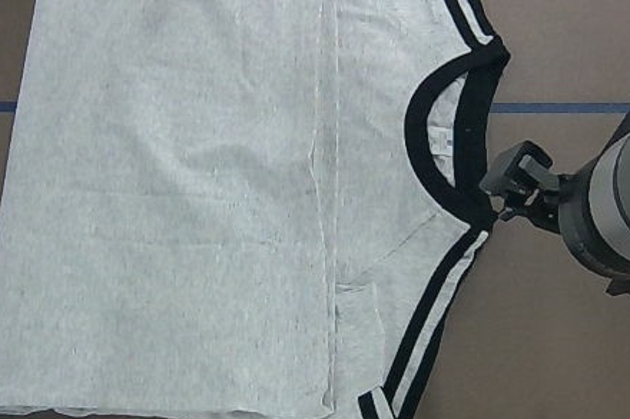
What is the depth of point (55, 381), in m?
0.794
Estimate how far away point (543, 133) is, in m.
0.892
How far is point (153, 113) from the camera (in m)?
0.887
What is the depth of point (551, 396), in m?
0.813
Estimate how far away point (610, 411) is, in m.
0.805
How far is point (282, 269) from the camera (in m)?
0.834
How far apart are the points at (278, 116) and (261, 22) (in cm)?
10.1
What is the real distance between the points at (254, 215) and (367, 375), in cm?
17.0
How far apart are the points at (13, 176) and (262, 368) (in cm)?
27.7
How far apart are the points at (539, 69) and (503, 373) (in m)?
0.287
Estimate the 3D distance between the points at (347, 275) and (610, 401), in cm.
23.7
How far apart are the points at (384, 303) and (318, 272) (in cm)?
6.0
